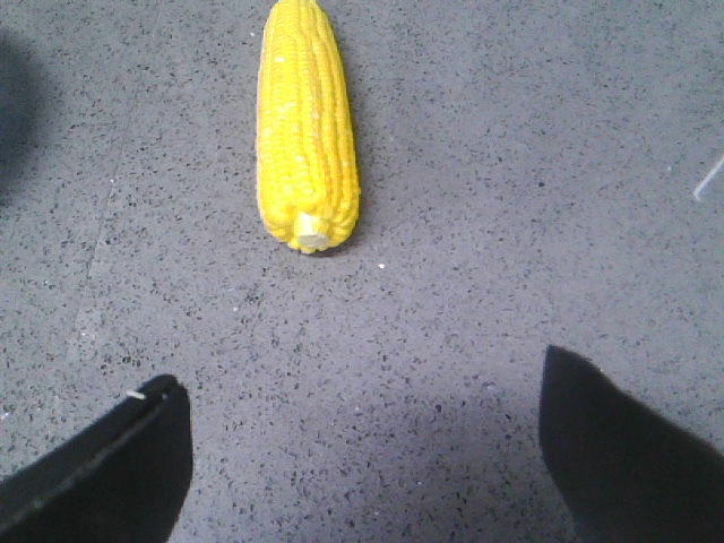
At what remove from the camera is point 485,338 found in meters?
0.270

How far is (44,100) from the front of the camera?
33.4 centimetres

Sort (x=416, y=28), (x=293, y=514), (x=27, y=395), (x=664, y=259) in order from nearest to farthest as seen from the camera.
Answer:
(x=293, y=514) < (x=27, y=395) < (x=664, y=259) < (x=416, y=28)

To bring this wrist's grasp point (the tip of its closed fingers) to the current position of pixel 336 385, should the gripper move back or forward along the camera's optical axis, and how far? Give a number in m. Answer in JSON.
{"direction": "forward", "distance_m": 0.142}

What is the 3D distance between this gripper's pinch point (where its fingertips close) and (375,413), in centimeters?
14.2

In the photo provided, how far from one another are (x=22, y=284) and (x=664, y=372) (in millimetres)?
314

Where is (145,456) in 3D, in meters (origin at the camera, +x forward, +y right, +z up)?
(0.095, -0.036, -0.033)

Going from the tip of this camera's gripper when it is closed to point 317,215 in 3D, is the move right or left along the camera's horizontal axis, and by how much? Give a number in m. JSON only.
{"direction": "left", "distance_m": 0.022}

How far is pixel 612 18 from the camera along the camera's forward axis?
1.227 ft

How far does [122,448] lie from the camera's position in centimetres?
8.7

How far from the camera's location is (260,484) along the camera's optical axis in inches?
9.40

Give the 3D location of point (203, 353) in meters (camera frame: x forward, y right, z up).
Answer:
(0.265, -0.074, -0.045)

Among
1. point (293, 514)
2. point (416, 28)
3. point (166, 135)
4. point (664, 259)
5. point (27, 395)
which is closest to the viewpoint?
point (293, 514)

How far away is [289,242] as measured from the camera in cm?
27.4

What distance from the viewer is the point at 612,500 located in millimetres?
90

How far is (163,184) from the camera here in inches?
12.13

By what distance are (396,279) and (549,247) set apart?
0.273 feet

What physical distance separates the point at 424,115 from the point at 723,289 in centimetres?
18.3

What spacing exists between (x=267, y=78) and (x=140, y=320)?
13.9 cm

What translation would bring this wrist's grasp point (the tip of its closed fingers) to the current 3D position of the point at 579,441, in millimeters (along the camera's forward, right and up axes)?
(-16, 37, -1)

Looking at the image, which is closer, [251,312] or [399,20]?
[251,312]

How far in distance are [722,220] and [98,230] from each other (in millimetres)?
332

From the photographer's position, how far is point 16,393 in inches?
10.04

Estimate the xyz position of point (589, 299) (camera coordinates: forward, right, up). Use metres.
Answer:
(0.280, 0.116, -0.020)

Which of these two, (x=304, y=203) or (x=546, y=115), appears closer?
(x=304, y=203)

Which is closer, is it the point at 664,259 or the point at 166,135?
the point at 664,259

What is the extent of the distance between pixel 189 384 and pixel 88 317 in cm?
6.2
